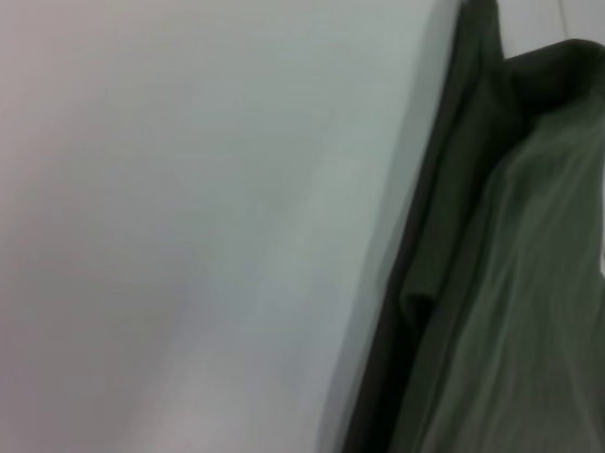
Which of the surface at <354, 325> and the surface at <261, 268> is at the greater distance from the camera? surface at <354, 325>
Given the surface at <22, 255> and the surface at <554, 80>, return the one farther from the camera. surface at <554, 80>
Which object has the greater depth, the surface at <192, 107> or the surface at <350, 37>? surface at <350, 37>
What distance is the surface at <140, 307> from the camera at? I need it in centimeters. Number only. 13.0
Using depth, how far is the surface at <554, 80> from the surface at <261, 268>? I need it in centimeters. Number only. 16.6
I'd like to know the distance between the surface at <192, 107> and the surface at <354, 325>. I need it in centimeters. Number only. 9.5
